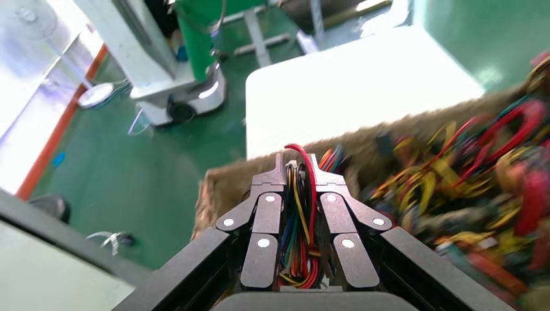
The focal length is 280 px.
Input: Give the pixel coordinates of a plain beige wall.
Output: This photo doesn't show any plain beige wall.
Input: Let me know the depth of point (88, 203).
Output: It's roughly 184.1 cm from the lens.
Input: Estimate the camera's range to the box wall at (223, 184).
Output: Maybe 32.1 cm.
